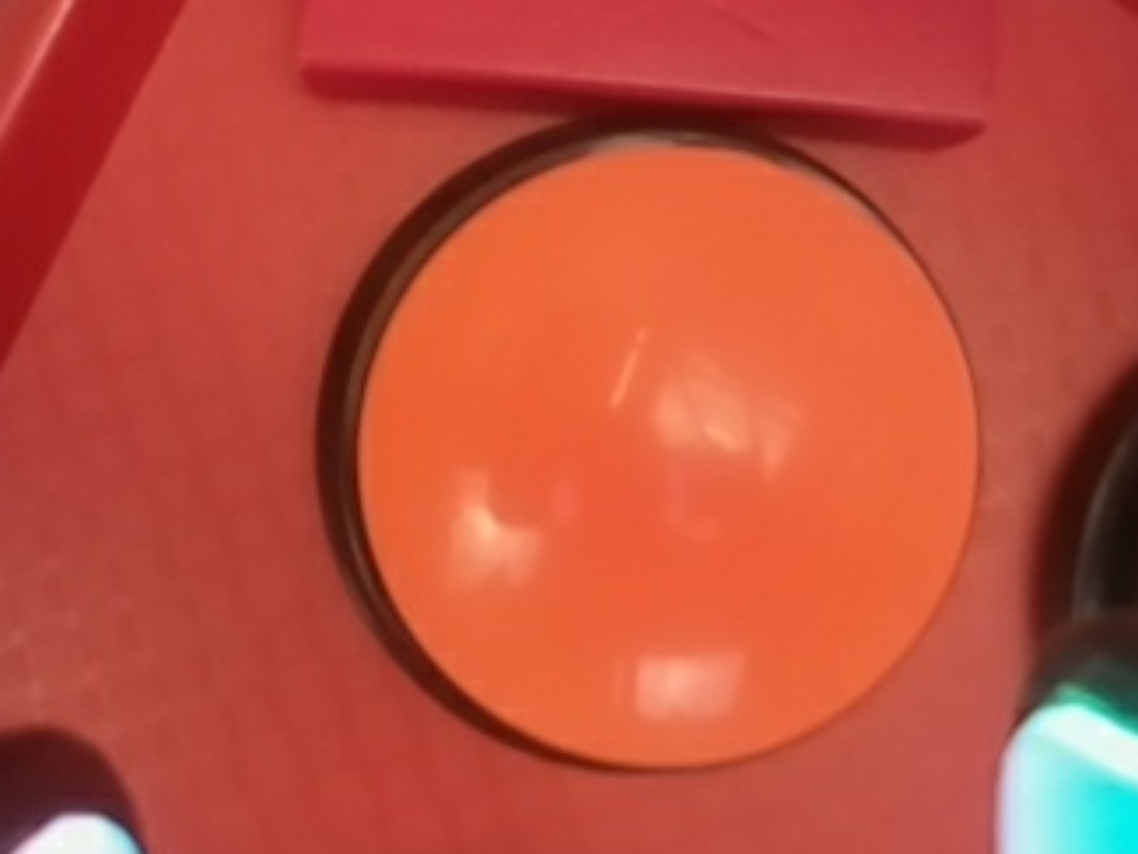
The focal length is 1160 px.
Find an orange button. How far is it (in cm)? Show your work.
Pixel: (660, 453)
Endpoints: (323, 449), (978, 449)
Span in pixels = 978 - 323 = 655 px
Actual span ≈ 7.5 cm
Depth = focal length * actual span / span in pixels = 1160 * 7.5 / 655 = 13.3 cm
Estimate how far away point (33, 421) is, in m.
0.152
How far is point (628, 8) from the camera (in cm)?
14.1
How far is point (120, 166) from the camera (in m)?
0.151
